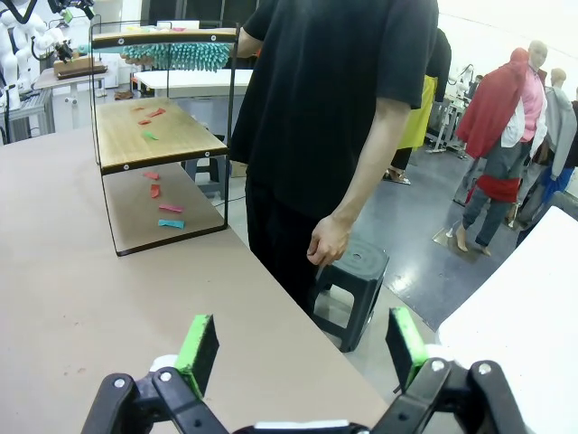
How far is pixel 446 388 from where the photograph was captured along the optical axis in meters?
0.08

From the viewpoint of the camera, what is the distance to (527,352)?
427 millimetres

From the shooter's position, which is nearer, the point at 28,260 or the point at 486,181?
the point at 28,260

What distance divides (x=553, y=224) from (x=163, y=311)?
123.4cm

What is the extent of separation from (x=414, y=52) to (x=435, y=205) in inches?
104.50

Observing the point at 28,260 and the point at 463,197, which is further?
the point at 463,197

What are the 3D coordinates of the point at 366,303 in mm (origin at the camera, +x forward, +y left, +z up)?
(1268, -313, -310)

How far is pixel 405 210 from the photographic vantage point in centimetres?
268.5

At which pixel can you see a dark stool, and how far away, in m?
(357, 272), 1.235 m

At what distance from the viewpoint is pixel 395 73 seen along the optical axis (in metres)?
0.51

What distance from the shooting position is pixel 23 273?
411 millimetres

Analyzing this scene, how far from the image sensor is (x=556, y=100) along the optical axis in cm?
202.4

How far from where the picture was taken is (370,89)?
0.57 metres

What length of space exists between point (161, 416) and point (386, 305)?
69.29 inches

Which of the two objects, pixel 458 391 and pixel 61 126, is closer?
pixel 458 391

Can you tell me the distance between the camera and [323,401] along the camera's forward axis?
0.34m

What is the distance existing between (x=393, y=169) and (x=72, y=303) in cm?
320.7

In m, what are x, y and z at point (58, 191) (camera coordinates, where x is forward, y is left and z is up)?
(0.623, 0.540, 0.083)
